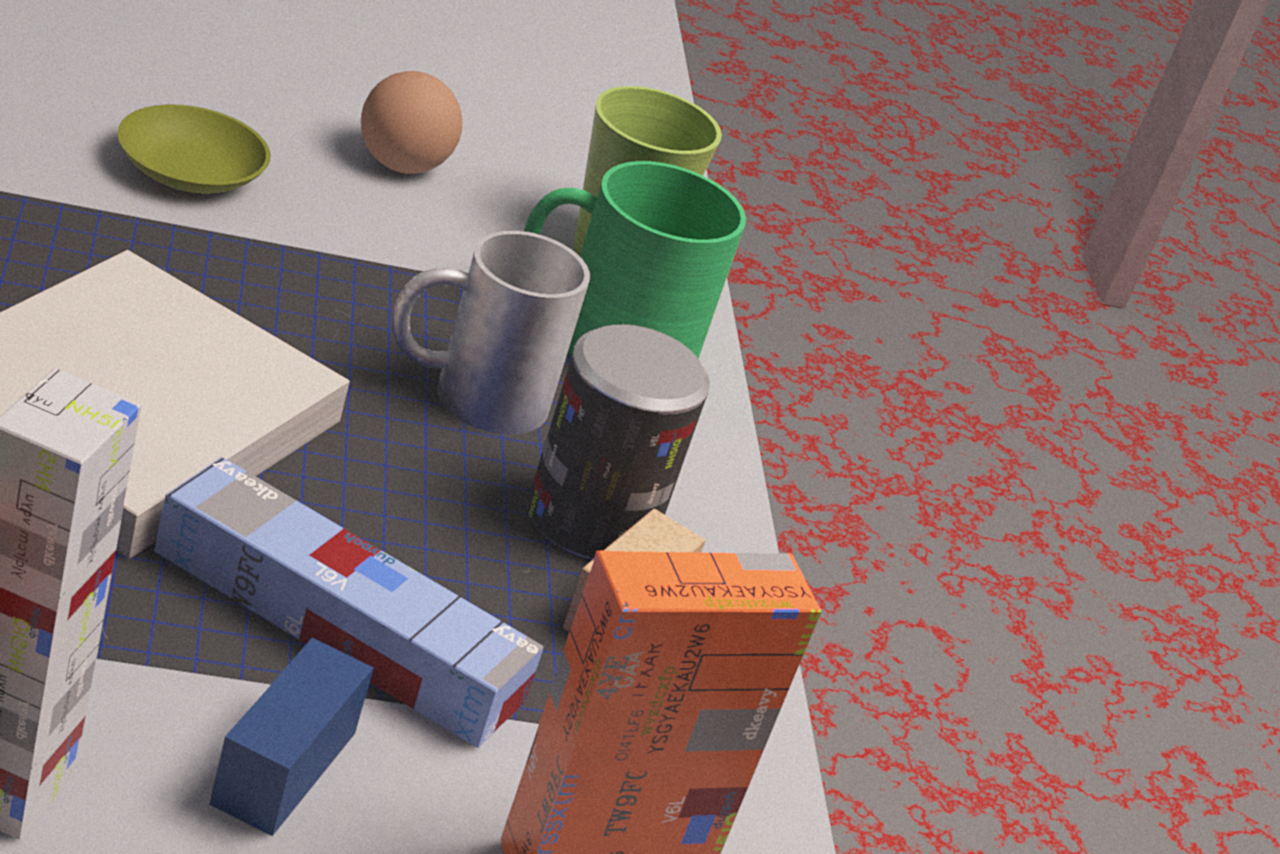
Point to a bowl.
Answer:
[193, 147]

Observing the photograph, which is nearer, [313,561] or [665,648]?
[665,648]

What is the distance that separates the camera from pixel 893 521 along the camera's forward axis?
2679 mm

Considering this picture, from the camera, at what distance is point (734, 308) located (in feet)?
9.766

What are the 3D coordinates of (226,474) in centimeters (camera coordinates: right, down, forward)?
(-20.6, 2.4, 112.8)

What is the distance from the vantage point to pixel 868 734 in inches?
92.61

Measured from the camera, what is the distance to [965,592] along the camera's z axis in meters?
2.602

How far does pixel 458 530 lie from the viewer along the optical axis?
1.205 metres

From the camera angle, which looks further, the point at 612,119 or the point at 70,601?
the point at 612,119

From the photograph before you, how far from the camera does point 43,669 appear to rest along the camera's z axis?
901 millimetres

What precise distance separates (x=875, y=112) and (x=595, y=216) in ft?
7.593

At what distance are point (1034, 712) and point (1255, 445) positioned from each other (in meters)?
0.777

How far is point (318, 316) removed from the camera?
133.2 cm

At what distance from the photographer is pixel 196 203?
1.396 metres

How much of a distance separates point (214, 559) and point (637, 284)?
334mm

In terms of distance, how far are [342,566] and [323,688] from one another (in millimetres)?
92

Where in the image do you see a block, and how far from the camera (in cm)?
(290, 736), 98.8 cm

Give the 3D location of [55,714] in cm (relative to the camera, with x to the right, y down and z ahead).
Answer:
(-24.1, 11.9, 93.3)

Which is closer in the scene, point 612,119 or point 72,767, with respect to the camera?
point 72,767
